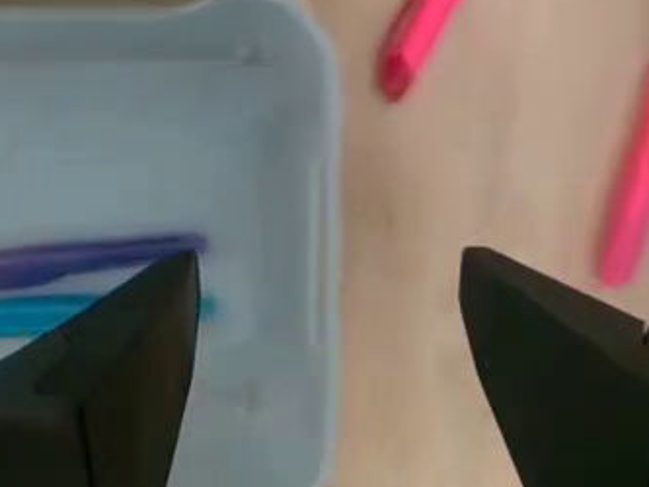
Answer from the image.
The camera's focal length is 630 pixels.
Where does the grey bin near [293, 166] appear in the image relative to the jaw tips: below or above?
Above.
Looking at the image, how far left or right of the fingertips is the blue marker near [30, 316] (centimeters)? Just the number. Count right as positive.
-10.0
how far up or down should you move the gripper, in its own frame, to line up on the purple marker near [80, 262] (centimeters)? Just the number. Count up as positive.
-5.4
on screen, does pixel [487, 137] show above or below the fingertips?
Above.
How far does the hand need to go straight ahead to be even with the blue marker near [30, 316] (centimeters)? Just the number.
9.9
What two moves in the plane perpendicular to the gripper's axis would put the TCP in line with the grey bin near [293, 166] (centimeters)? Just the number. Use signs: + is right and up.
-0.5, -2.1
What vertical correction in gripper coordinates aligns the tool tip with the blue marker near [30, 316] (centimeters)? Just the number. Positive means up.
-7.2
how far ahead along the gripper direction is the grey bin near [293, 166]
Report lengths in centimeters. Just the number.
12.1
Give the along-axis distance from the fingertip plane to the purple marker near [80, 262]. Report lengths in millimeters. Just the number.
108
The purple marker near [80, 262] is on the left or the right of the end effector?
left
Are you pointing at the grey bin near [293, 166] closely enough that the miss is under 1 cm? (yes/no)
No.
